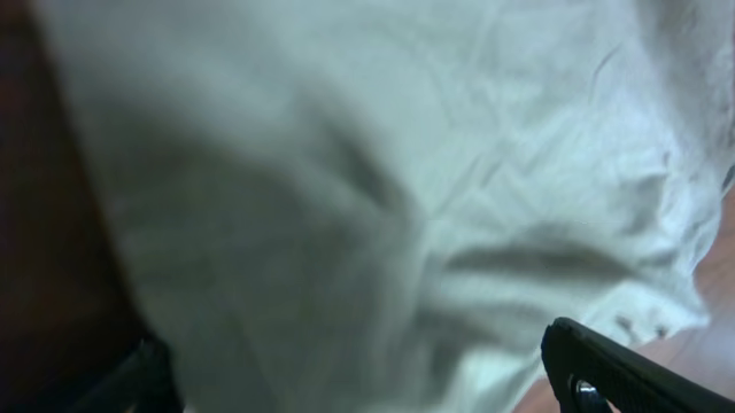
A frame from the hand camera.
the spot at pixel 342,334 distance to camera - 4.9 inches
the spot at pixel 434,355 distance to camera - 5.7 inches
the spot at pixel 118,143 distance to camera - 3.5 inches
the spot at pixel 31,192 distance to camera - 3.2 inches
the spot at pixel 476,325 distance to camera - 6.2 inches
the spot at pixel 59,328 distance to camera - 3.2 inches
